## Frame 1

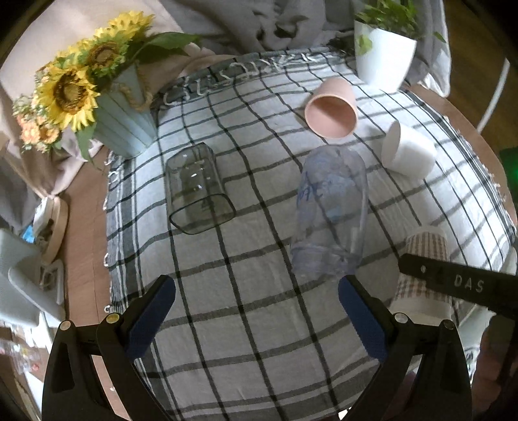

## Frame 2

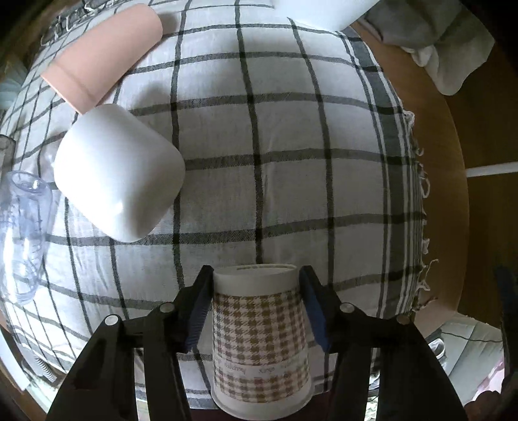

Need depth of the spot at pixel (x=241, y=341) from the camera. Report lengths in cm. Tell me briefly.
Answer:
About 8.2 centimetres from the camera.
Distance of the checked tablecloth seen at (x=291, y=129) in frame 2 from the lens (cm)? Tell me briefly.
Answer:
Depth: 14.0 centimetres.
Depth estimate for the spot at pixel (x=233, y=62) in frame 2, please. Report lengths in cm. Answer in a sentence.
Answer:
It's roughly 13.2 centimetres from the lens.
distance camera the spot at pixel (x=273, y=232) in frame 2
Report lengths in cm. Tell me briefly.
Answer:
Roughly 14.0 centimetres.
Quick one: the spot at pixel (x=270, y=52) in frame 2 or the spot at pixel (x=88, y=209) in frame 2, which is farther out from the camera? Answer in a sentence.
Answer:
The spot at pixel (x=270, y=52) in frame 2 is the farther one.
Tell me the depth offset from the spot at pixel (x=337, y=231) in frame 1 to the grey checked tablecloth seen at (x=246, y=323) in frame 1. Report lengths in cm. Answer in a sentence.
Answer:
The grey checked tablecloth seen at (x=246, y=323) in frame 1 sits 3.9 centimetres further back.
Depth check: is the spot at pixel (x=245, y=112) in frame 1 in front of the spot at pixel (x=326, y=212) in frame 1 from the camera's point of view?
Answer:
no
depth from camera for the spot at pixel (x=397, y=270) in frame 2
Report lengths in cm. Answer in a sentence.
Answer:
The depth is 15.5 centimetres.
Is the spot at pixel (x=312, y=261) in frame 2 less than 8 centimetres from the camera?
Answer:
no
